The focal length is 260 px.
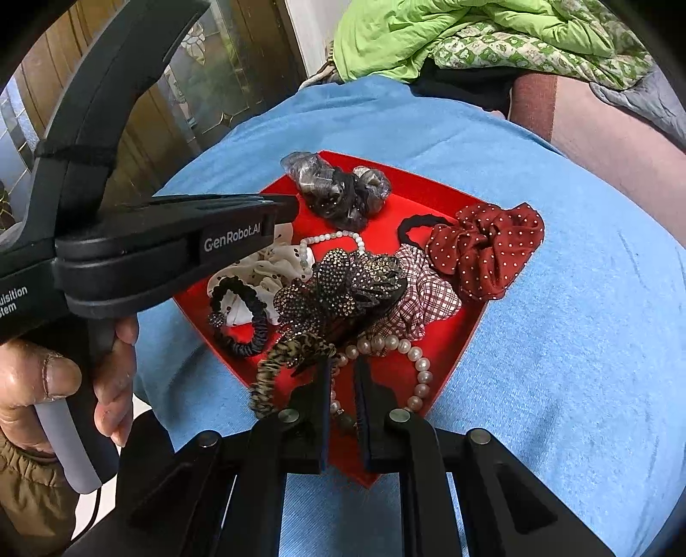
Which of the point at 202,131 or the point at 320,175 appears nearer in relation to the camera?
the point at 320,175

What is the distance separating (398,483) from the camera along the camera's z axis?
12.5 cm

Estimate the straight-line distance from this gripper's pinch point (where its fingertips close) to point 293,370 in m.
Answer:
0.055

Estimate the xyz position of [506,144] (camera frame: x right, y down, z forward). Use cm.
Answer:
(28.1, -25.0, 31.8)

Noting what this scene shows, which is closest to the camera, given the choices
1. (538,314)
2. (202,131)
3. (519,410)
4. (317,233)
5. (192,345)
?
(519,410)

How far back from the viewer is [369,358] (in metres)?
0.171

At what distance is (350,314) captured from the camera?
132 millimetres

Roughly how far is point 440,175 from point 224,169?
0.340 meters

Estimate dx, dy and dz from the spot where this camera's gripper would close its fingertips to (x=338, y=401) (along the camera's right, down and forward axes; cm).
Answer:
(-0.1, 3.0, 2.4)

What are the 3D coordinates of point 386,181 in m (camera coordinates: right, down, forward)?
(0.044, -0.103, 0.220)

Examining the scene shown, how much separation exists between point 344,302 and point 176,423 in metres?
0.172

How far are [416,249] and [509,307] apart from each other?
9.1 centimetres

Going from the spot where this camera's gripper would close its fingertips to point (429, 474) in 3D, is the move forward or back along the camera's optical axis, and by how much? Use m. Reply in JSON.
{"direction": "back", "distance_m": 0.078}

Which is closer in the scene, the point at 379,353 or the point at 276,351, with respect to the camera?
the point at 276,351

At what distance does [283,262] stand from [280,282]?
1.6 cm

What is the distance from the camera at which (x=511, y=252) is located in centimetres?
13.5

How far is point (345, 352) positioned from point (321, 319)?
0.043 meters

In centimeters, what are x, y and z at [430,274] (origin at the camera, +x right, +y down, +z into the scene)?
(6.6, -1.5, 18.1)

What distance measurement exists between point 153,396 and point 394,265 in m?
0.234

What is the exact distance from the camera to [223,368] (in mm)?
184

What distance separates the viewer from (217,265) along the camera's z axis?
0.232 feet

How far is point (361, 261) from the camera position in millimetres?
150

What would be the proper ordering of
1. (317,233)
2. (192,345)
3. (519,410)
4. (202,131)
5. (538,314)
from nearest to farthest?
1. (519,410)
2. (538,314)
3. (192,345)
4. (317,233)
5. (202,131)

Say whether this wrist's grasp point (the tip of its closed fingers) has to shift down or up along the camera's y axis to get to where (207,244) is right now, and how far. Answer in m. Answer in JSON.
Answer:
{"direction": "up", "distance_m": 0.050}

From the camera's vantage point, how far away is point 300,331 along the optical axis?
13.8 centimetres

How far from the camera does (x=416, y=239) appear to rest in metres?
0.223

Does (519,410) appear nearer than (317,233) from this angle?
Yes
